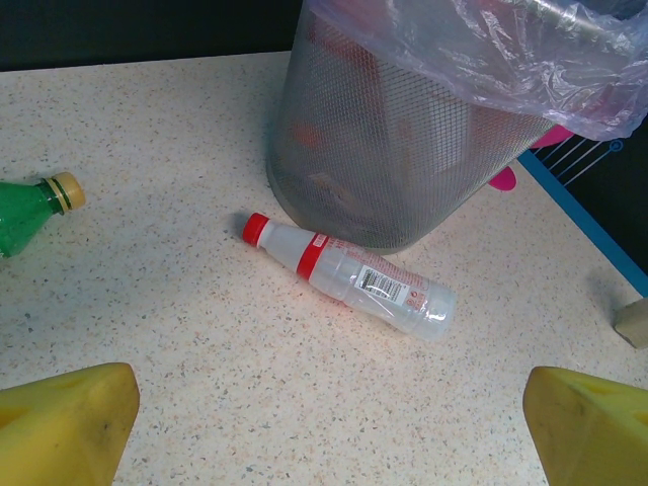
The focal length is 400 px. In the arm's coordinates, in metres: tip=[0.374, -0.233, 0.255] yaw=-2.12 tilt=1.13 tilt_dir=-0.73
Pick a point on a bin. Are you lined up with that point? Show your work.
Bin: at (334, 120)
Where the gripper would land if lowered straight down: (210, 474)
Offset right in the image ≈ 0.037 m
Offset up in the image ≈ 0.227 m
Image right, in the arm's axes = (cos(yaw), sin(yaw)) = (cos(-2.12), sin(-2.12)) = (-0.522, -0.853)
Image up, in the arm's axes = (-sin(yaw), cos(yaw)) = (0.853, -0.522)
Move = offset right * image right + offset up * image up = 0.037 * (-0.522, -0.853) + 0.227 * (0.853, -0.522) = (0.174, -0.150) m
Target = tip + move = (0.374, -0.233) + (0.174, -0.150) = (0.548, -0.383) m
Length of the move = sqrt(0.174^2 + (-0.150)^2) = 0.230 m
Lined up (within 0.02 m)? 0.230 >= 0.02, so no
